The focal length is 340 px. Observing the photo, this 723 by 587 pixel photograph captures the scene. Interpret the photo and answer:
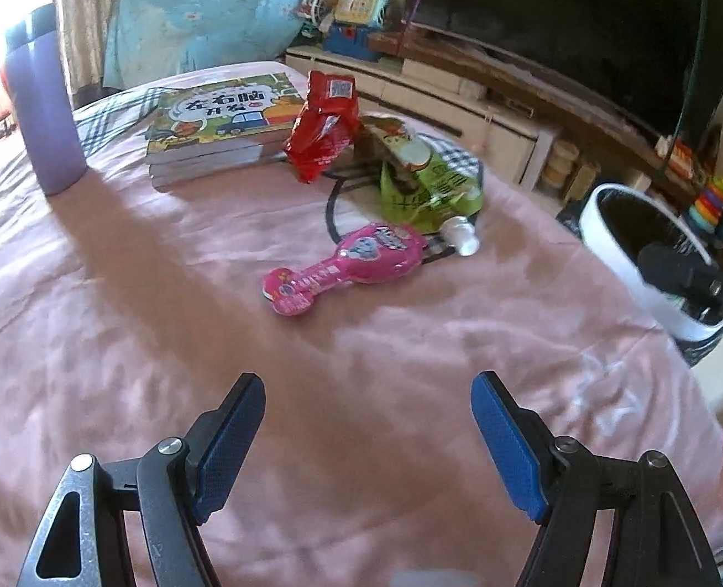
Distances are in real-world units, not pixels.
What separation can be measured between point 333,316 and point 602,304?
0.590 feet

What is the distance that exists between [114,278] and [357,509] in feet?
0.616

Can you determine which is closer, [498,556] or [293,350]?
[498,556]

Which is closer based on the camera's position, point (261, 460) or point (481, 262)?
point (261, 460)

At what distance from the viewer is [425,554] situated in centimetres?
10.7

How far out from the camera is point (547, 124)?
898 mm

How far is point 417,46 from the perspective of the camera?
949 millimetres

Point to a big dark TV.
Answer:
[573, 14]

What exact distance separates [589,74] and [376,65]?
788 mm

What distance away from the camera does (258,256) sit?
196 millimetres

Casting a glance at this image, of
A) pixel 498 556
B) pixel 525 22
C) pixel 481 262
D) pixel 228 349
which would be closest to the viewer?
pixel 498 556

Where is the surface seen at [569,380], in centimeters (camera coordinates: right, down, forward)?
(11.6, 4.9, 16.2)

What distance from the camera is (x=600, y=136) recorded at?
0.734 m

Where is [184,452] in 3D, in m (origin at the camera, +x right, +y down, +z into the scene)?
(-0.043, 0.038, 0.068)

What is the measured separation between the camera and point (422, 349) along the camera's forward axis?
0.169 meters

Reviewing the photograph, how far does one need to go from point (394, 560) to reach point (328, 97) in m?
0.240

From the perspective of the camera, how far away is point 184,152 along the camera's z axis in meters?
0.218

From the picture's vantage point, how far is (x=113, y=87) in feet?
4.135
